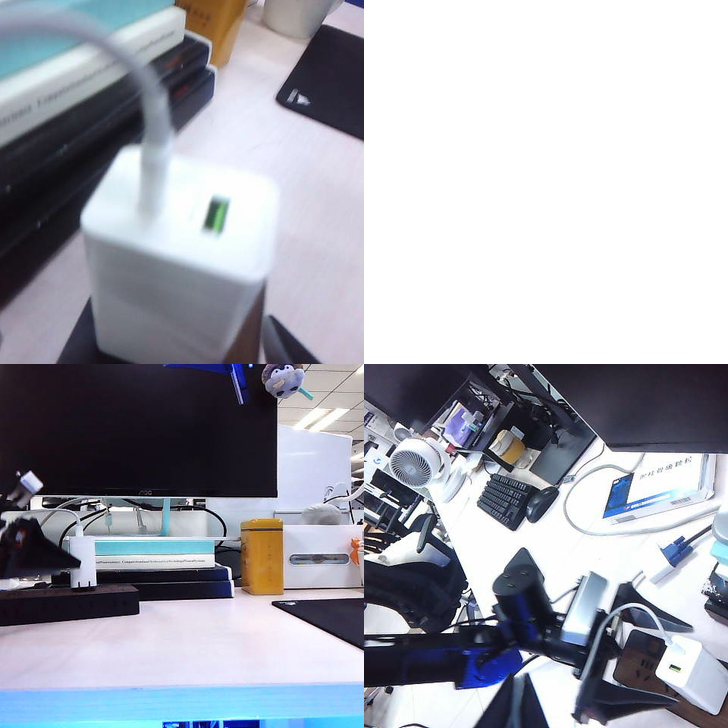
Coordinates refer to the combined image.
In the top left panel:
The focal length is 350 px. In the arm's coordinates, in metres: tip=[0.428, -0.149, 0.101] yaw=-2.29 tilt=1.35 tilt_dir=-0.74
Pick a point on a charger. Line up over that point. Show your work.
Charger: at (180, 261)
Spot straight below the gripper: (127, 320)
Gap right in the picture ~ 0.010 m
Gap up in the picture ~ -0.003 m
Picture right, in the arm's axes = (cos(yaw), sin(yaw)) = (cos(-2.29), sin(-2.29)) = (-0.659, -0.752)
Picture up, in the arm's axes = (-sin(yaw), cos(yaw)) = (0.752, -0.659)
Move = gap right * picture right + gap up * picture up = 0.010 * (-0.659, -0.752) + (-0.003) * (0.752, -0.659) = (-0.009, -0.006) m
Target = tip + move = (0.428, -0.149) + (-0.009, -0.006) = (0.419, -0.155) m
Length of the move = sqrt((-0.009)**2 + (-0.006)**2) = 0.011 m
Already lined up (within 0.02 m)? 0.011 < 0.02, so yes
